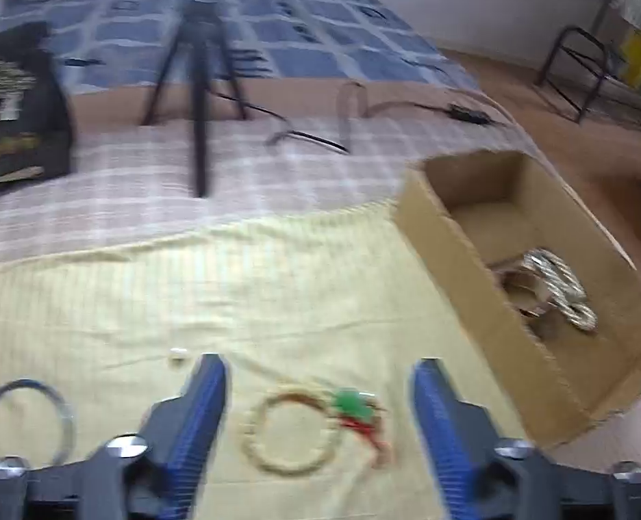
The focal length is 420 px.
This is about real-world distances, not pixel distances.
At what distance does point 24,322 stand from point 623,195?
5.503 feet

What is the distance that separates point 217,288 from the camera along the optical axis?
0.992 ft

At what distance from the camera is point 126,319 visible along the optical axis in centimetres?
27.1

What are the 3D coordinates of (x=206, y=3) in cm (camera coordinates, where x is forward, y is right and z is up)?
(29.8, -9.5, 21.6)

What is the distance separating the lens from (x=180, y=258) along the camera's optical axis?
0.313m

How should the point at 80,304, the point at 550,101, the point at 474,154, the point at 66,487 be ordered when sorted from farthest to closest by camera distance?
1. the point at 550,101
2. the point at 474,154
3. the point at 80,304
4. the point at 66,487

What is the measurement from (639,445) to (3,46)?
657 millimetres

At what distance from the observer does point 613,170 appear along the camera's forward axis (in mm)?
1344

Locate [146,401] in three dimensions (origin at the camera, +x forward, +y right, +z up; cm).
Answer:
(23.9, -10.9, -8.9)

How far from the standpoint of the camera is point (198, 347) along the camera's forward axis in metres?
0.271

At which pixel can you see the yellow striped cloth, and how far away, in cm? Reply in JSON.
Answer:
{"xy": [42, 306], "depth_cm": 26.0}

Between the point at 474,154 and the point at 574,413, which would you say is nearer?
the point at 574,413

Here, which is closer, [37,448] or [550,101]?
[37,448]

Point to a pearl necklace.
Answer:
(563, 282)

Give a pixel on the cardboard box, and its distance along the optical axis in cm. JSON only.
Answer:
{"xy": [453, 238], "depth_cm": 30.3}

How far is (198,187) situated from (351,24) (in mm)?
647

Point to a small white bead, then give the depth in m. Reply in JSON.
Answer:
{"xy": [177, 356], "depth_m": 0.263}

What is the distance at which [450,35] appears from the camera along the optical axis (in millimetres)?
1681

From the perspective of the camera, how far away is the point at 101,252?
0.984ft

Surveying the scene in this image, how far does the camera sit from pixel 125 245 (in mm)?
311

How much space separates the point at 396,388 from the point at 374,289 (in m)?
0.084

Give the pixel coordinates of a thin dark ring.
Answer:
(25, 430)
